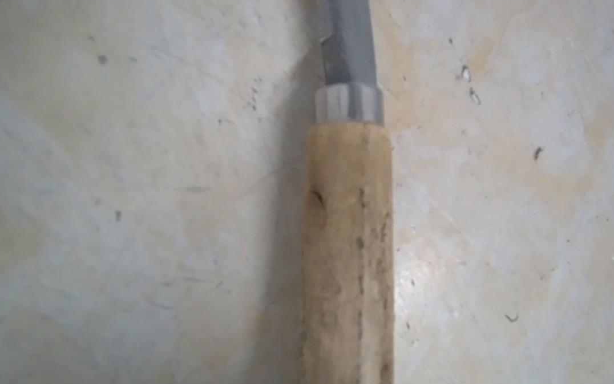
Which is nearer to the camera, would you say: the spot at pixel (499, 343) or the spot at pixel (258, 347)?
The spot at pixel (258, 347).

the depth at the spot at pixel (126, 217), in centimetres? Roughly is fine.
Approximately 8 centimetres.

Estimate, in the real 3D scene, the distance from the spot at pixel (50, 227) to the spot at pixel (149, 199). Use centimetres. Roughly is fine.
Approximately 2 centimetres.

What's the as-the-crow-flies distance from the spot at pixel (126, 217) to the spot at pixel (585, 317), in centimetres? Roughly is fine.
Approximately 15 centimetres.

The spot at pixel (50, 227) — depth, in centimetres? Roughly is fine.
Approximately 8 centimetres.

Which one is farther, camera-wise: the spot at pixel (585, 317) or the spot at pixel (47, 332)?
The spot at pixel (585, 317).

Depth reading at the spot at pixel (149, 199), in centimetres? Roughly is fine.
Approximately 8 centimetres.

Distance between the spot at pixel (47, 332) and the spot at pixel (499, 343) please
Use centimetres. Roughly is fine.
Approximately 12 centimetres.

